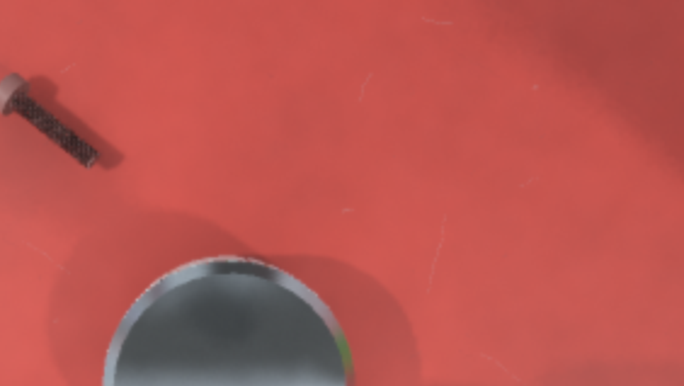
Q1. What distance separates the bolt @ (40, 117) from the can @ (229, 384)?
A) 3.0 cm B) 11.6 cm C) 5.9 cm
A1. B

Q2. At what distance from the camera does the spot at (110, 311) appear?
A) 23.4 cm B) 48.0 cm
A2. A

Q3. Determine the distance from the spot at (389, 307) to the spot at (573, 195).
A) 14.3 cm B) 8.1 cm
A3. B

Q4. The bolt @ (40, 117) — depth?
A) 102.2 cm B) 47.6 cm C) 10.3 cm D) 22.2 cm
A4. D

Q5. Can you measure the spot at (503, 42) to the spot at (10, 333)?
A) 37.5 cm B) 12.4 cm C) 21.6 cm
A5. C

